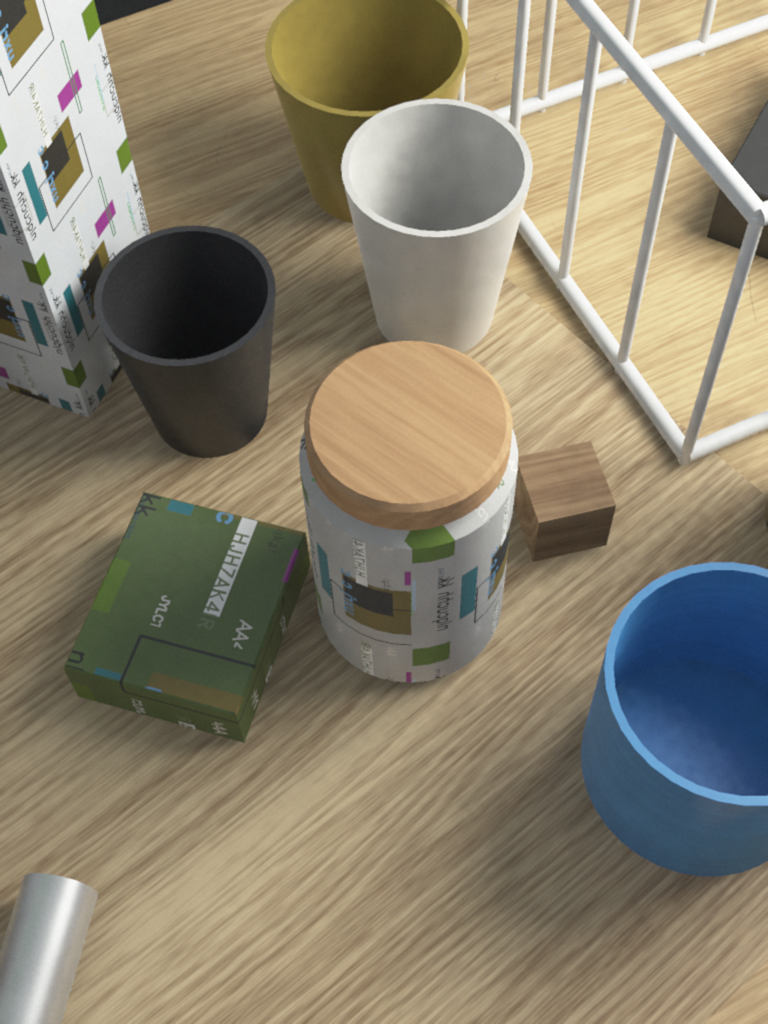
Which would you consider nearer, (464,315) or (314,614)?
(314,614)

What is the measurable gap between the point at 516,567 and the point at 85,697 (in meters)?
0.180

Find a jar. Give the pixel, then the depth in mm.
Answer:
(409, 507), 426 mm

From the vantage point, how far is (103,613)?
523 millimetres

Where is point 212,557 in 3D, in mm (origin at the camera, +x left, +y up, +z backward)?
(67, -18, -535)

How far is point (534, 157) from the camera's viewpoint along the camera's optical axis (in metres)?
0.684

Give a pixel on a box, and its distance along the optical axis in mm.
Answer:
(190, 616), 522 mm

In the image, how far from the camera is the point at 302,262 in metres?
0.650

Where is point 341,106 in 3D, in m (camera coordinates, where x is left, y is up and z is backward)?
(0.021, 0.200, -0.675)

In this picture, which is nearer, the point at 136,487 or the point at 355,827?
the point at 355,827

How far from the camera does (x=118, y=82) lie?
718 mm

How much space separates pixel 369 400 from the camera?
17.59 inches

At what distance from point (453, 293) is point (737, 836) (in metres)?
0.247

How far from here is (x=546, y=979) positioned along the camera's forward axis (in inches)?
18.77

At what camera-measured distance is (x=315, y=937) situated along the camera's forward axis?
486mm

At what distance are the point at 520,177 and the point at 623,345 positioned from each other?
3.44 inches

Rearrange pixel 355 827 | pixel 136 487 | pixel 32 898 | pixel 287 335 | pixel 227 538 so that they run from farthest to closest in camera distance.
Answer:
pixel 287 335 → pixel 136 487 → pixel 227 538 → pixel 355 827 → pixel 32 898

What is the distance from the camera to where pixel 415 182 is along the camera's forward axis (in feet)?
1.976

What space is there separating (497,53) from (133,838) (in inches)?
17.73
